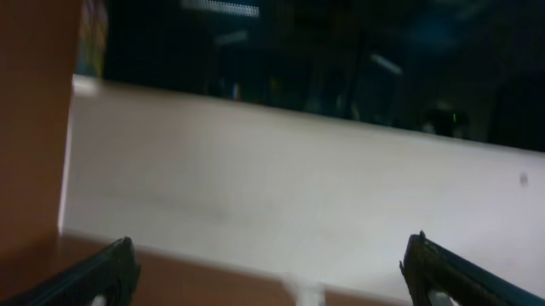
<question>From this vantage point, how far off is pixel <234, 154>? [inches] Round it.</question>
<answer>Maybe 26in.</answer>
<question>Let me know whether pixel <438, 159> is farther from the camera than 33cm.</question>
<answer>Yes.</answer>
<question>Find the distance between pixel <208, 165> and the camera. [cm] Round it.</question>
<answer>About 66cm.</answer>
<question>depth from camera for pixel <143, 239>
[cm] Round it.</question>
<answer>Looks like 69cm.</answer>
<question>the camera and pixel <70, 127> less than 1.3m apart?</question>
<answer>Yes.</answer>
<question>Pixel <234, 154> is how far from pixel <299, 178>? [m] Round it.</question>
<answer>Approximately 0.16m.</answer>
